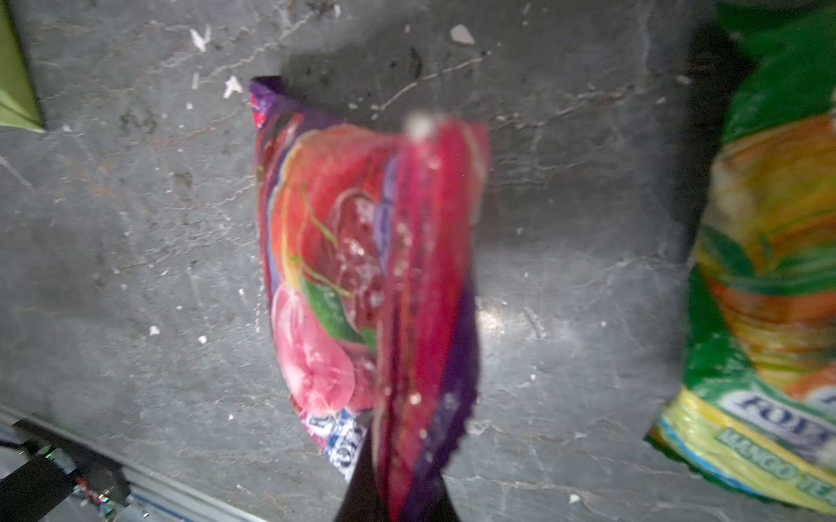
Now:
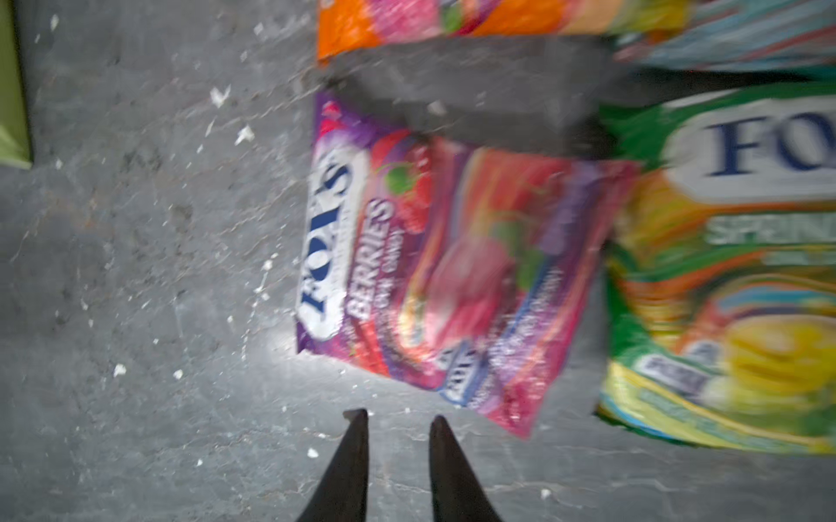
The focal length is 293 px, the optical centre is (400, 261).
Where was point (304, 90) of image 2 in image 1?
[292, 23]
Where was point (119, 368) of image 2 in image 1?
[154, 329]
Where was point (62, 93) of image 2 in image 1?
[52, 48]
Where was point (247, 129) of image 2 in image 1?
[234, 80]
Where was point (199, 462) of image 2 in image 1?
[230, 416]
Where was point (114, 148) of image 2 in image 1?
[110, 109]
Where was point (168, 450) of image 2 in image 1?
[204, 403]
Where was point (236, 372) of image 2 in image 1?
[253, 342]
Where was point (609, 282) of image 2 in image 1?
[696, 283]
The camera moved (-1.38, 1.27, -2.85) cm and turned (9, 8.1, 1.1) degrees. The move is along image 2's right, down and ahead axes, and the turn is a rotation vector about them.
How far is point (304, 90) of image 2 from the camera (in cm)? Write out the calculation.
Match in image 1: (292, 23)
Lens distortion: small, but non-square pixels can throw off triangulation
Depth ≈ 16.0 cm
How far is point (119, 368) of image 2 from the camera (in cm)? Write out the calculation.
Match in image 1: (154, 329)
Lens distortion: small
With the camera's turn undone = (154, 329) rotated by (-9, -8.1, -1.1) degrees = (57, 401)
Shift in x = 57 - 119 = -62 px
Pixels from centre = 57 - 400 = -343 px
Depth = (focal length × move right - pixels from centre × move ahead) / shift = (293 × (-1.38) - (-343) × (-2.85)) / (-62) = (-404.34 - 977.55) / (-62) = -1381.89 / (-62) = 22.3 cm
